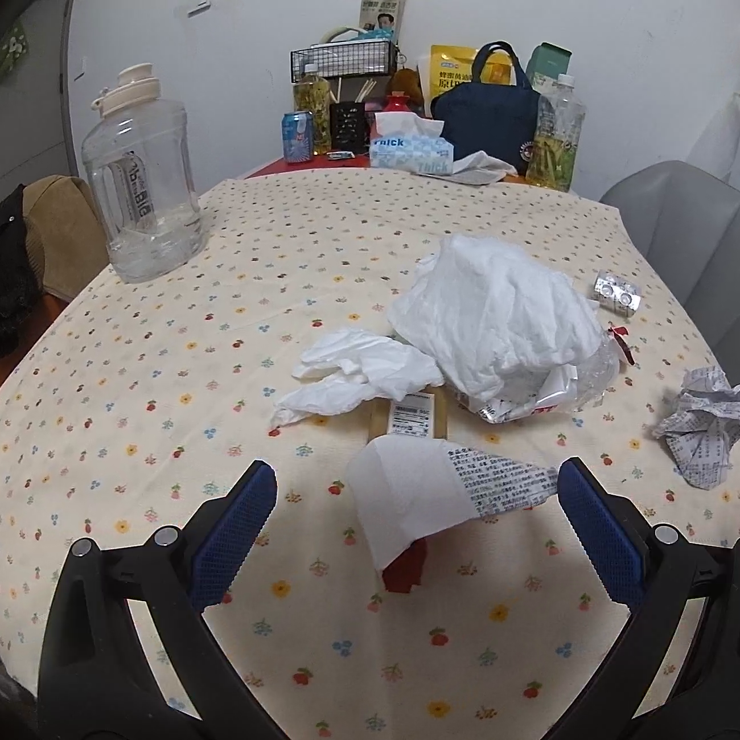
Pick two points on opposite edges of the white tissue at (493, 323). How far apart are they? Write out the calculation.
True span ≈ 6.0 cm
Opposite edges: (445, 375), (545, 267)
Apparent span = √((545 − 445)² + (375 − 267)²) = 147 px
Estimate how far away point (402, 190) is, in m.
0.455
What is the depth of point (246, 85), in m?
0.707
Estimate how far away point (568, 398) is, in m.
0.146
